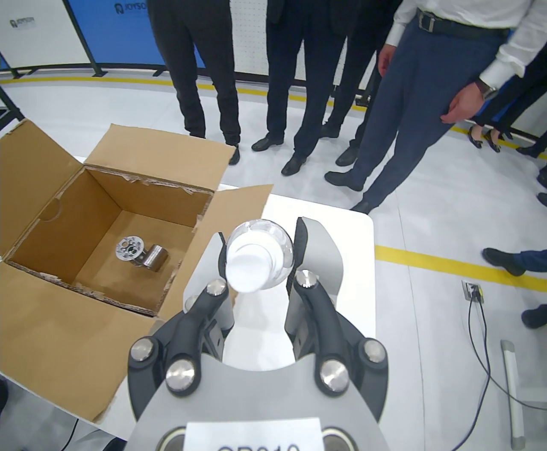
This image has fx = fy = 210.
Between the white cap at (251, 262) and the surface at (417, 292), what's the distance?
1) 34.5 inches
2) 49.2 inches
2
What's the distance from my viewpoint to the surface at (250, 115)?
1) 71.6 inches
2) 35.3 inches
1
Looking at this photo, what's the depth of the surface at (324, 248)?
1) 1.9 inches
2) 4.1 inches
2
